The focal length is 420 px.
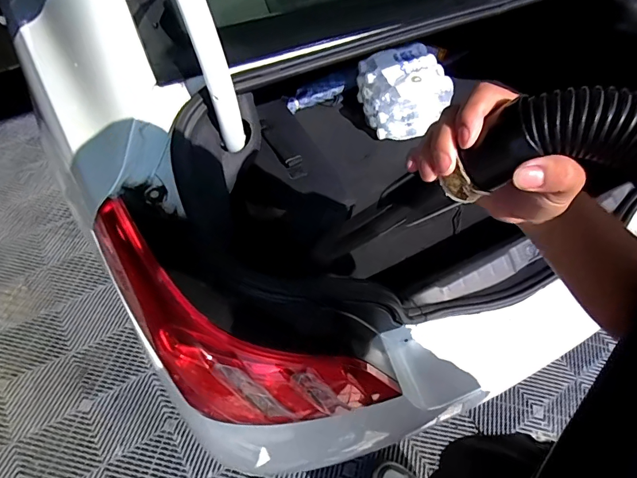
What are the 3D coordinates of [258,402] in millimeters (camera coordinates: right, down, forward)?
(-83, 234, 607)

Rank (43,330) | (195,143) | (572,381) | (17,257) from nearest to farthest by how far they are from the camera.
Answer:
(195,143) → (572,381) → (43,330) → (17,257)

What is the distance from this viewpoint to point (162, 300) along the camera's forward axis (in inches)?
23.20

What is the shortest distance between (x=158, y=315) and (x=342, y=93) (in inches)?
44.03

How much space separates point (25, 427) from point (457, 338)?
1.44 m

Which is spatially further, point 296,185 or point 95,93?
point 296,185

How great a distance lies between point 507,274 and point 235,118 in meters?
0.66

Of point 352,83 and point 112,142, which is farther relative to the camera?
point 352,83

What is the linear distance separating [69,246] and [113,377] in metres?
0.68

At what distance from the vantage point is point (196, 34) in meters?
0.57

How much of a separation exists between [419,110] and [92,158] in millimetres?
932

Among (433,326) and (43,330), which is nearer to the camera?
(433,326)

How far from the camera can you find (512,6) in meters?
0.79

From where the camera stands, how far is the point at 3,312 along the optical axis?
1762mm

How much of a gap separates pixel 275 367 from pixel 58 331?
145.0 centimetres

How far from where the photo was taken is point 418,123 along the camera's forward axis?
1.31m

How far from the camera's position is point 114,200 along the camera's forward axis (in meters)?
0.67

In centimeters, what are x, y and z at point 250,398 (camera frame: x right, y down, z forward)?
(-9.4, 22.5, 60.1)

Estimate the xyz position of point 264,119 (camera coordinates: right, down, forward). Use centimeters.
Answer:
(-12.3, -28.2, 99.8)

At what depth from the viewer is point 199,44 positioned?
57.8cm

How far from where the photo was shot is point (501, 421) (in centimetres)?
136.5

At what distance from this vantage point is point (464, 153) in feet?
0.94

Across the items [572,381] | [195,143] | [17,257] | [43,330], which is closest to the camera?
[195,143]
